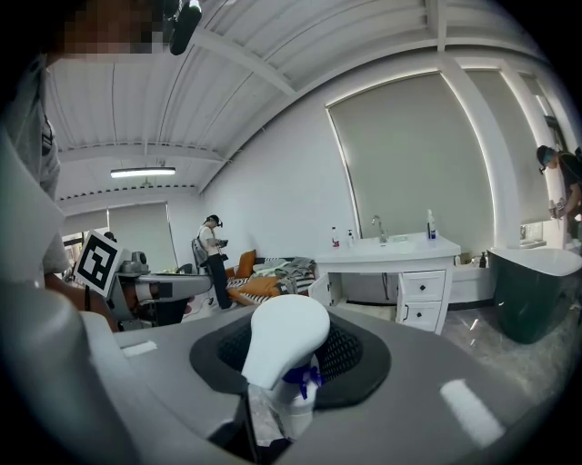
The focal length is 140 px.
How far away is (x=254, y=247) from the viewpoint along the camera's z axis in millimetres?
2371

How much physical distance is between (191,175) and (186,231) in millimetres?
1490

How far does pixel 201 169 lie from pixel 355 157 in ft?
10.670

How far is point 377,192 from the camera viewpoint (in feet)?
4.112

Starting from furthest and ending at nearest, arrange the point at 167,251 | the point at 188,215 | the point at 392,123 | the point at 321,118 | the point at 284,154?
the point at 188,215
the point at 167,251
the point at 284,154
the point at 321,118
the point at 392,123

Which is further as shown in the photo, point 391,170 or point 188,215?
point 188,215

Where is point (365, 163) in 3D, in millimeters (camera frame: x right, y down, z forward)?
(793, -783, 1269)

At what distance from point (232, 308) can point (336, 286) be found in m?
1.560

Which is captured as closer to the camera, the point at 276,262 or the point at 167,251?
the point at 276,262

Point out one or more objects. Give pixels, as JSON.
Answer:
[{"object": "countertop", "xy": [400, 244]}]

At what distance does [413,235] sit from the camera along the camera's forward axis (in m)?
0.954

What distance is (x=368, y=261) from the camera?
0.822m

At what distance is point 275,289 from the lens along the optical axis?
3.942 feet

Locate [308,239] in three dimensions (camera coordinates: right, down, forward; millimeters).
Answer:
(217, 43, 1679)

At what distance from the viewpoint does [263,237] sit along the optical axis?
2.185 meters

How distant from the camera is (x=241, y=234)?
2.556 metres

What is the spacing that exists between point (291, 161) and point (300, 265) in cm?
132.1

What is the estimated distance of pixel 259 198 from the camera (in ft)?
6.906
